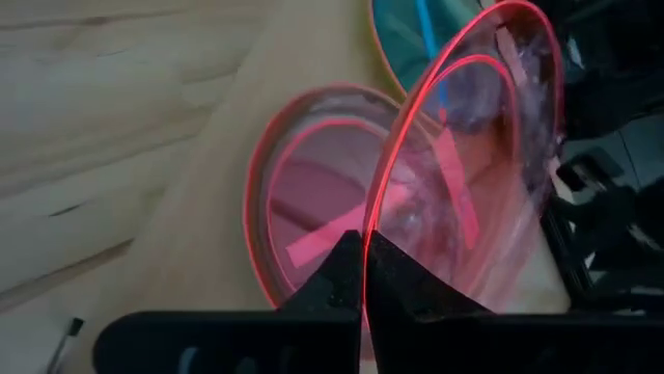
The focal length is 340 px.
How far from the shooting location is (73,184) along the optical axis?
0.246m

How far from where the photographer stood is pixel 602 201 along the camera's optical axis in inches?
12.66

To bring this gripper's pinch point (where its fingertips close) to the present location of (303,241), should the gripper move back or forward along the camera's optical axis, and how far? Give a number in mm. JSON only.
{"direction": "forward", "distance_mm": 66}

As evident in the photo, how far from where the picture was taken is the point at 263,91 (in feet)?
0.588

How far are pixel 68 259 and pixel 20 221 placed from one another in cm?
3.8

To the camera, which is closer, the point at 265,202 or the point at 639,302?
the point at 265,202

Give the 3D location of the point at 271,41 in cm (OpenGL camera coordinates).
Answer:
(-3.5, 8.3, -18.7)

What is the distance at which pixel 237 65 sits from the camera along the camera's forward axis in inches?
13.28

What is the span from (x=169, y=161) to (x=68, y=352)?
6.05 inches

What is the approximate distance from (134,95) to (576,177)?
1.390 ft

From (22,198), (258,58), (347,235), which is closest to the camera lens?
(347,235)

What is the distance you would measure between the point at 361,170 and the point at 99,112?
8.48 inches

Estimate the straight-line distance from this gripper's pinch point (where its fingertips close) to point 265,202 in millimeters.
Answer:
73

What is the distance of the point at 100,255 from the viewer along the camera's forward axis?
0.814ft

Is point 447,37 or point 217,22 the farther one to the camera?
point 217,22

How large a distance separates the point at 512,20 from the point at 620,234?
27.0 cm

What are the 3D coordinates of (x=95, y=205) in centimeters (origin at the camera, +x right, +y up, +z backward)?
(-18.1, -1.1, -25.2)

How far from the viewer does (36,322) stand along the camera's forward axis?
223 mm

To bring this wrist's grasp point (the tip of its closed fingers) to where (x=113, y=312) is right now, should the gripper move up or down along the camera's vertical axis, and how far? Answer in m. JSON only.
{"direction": "down", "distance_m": 0.027}

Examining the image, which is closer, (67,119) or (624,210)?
(67,119)

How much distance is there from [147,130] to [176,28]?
10.4 centimetres

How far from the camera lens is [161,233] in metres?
0.141

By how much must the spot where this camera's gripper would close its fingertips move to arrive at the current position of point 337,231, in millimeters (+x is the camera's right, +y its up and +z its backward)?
(-8, -4, -80)

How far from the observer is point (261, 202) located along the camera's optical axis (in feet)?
0.538

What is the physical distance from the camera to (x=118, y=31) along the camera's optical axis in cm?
28.0

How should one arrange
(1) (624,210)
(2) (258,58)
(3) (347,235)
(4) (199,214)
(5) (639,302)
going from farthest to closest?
1. (5) (639,302)
2. (1) (624,210)
3. (2) (258,58)
4. (4) (199,214)
5. (3) (347,235)

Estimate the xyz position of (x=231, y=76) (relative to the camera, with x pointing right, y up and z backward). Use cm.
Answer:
(-10.2, 11.3, -33.3)
